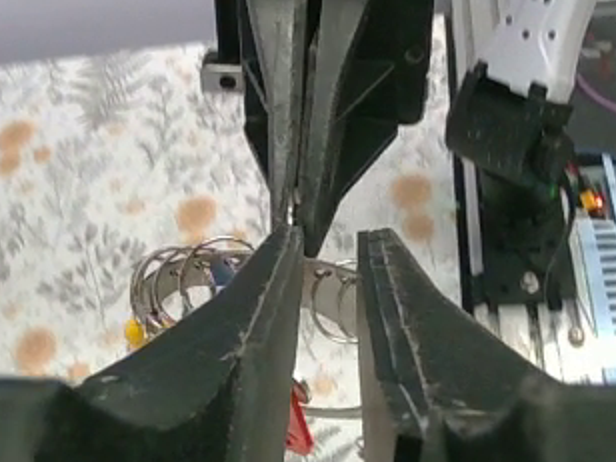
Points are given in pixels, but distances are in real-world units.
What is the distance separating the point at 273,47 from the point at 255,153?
0.173 feet

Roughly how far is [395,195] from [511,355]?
623 mm

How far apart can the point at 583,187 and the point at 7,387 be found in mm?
685

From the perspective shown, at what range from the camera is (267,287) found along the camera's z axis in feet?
0.359

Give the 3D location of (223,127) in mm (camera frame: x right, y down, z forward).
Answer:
(-87, -109, 803)

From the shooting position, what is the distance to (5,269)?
757mm

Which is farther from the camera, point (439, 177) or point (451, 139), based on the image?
point (439, 177)

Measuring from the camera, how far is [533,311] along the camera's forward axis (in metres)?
0.613

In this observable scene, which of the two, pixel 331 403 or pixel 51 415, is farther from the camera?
pixel 331 403

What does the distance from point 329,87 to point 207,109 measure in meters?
0.637

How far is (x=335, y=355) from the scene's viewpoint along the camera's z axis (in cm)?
63.0

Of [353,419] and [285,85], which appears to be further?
[353,419]

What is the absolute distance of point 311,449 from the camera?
1.938 ft

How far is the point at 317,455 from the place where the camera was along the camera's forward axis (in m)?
0.587

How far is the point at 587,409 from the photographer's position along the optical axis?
1.31 inches

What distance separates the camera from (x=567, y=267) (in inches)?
24.44

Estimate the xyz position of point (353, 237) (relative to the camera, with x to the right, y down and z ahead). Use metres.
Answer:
(0.040, 0.004, 0.689)

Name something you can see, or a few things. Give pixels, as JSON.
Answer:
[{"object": "red key tag", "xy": [297, 419]}]
